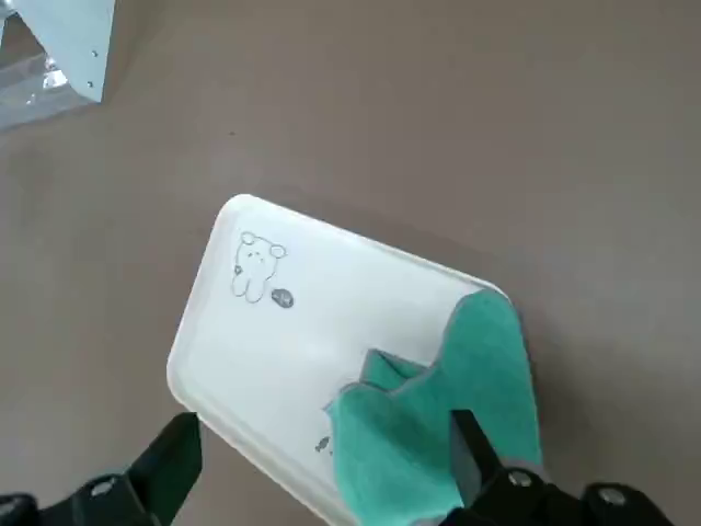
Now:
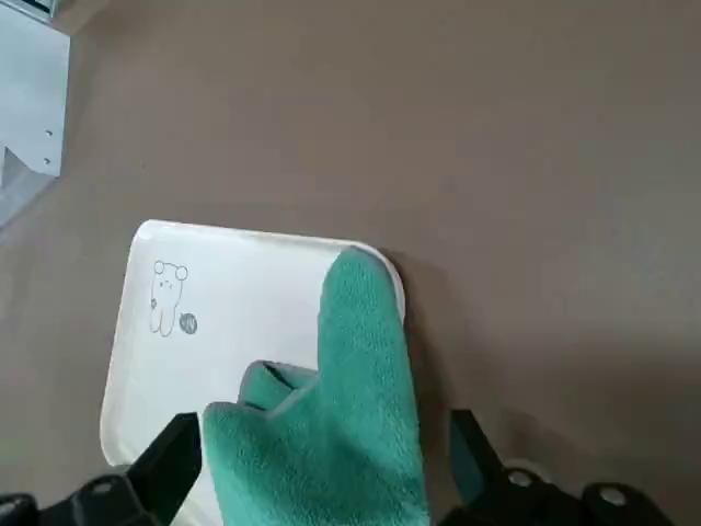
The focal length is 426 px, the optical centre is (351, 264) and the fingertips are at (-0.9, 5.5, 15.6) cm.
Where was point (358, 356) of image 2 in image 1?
[495, 372]
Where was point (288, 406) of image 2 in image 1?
[408, 390]
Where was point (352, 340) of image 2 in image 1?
[490, 359]
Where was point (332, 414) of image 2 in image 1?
[460, 405]
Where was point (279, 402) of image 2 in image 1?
[398, 386]
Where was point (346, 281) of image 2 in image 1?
[487, 316]
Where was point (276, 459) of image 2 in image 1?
[401, 427]
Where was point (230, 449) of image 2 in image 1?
[364, 416]
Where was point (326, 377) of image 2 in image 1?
[459, 379]
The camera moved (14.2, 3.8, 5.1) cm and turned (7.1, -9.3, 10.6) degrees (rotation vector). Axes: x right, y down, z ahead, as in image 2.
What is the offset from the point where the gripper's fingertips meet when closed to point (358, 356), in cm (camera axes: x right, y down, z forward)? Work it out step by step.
In image 1: (495, 372)
Lens distortion: small
Corrected for the turn = (495, 372) rotated by (-7.1, 9.3, -10.6) degrees = (610, 402)
Parallax in x = 610 - 358 = 252 px
Pixels from centre = 610 - 351 = 259 px
Depth = (focal length * move right - pixels from centre * move ahead) / parallax = (426 * 14.2 - 259 * 5.1) / 252 = (6049.2 - 1320.9) / 252 = 4728.3 / 252 = 18.8 cm
Right of the camera = (x - centre x) * depth / focal length = (358 - 351) * 18.8 / 426 = 0.3 cm
Down from the camera = (y - centre y) * depth / focal length = (356 - 264) * 18.8 / 426 = 4.1 cm
From the fingertips = (right, down, depth) - fingertips = (0.3, 4.1, 18.8) - (-0.9, 5.5, 15.6) = (1.2, -1.4, 3.2) cm
Would closing now pinch that exact spot? no
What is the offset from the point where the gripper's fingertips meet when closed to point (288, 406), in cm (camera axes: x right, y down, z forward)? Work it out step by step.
In image 1: (408, 390)
Lens distortion: small
Corrected for the turn = (408, 390) rotated by (-7.1, 9.3, -10.6) degrees = (514, 436)
Parallax in x = 514 - 288 = 226 px
Pixels from centre = 514 - 351 = 163 px
Depth = (focal length * move right - pixels from centre * move ahead) / parallax = (426 * 14.2 - 163 * 5.1) / 226 = (6049.2 - 831.3) / 226 = 5217.9 / 226 = 23.1 cm
Right of the camera = (x - centre x) * depth / focal length = (288 - 351) * 23.1 / 426 = -3.4 cm
Down from the camera = (y - centre y) * depth / focal length = (406 - 264) * 23.1 / 426 = 7.7 cm
From the fingertips = (right, down, depth) - fingertips = (-3.4, 7.7, 23.1) - (-0.9, 5.5, 15.6) = (-2.5, 2.2, 7.5) cm
Would closing now pinch that exact spot? no
